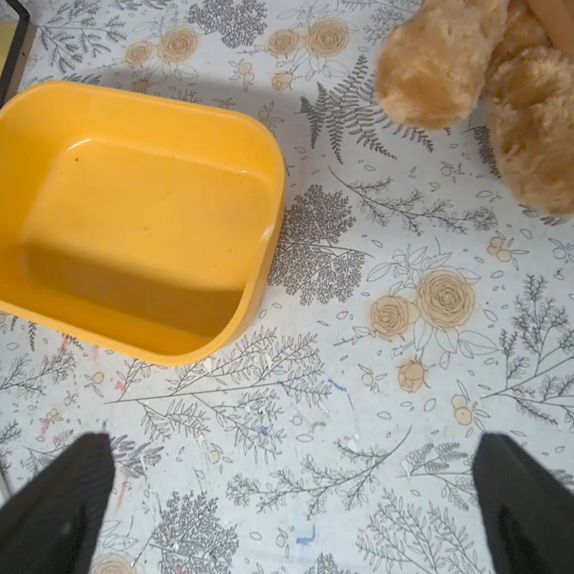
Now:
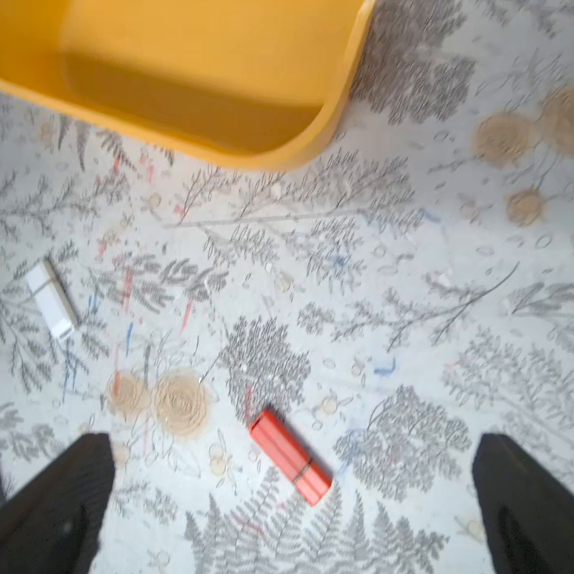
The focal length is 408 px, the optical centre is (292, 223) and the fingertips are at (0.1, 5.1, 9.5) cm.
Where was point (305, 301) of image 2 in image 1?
[233, 472]
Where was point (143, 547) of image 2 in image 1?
out of view
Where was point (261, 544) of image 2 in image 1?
out of view
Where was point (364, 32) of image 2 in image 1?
[274, 232]
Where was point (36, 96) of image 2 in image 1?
out of view
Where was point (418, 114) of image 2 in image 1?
[323, 296]
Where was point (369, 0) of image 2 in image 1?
[274, 210]
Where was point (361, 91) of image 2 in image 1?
[278, 277]
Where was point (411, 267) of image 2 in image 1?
[324, 433]
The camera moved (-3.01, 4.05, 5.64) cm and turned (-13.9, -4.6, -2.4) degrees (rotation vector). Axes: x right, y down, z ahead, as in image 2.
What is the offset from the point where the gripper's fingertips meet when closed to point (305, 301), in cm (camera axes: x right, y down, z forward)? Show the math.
Match in image 1: (233, 472)
Lens distortion: small, but non-square pixels can throw off triangulation
Depth by eye ≈ 25.5 cm
Right of the camera ≈ 0.8 cm
Down from the camera ≈ 4.5 cm
From the fingertips = (right, down, depth) - fingertips = (0.8, 4.5, 25.5) - (0.1, 5.1, 9.5) = (0.7, -0.6, 16.0) cm
Is that point where the fingertips would close? no
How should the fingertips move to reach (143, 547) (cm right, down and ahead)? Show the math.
Match in image 1: out of view, so can't triangulate
Depth by eye ≈ 26.5 cm
Right of the camera ≈ -9.8 cm
Down from the camera ≈ 19.7 cm
From the fingertips = (right, down, depth) - fingertips = (-9.8, 19.7, 26.5) - (0.1, 5.1, 9.5) = (-9.9, 14.6, 17.0) cm
Is that point where the fingertips would close? no
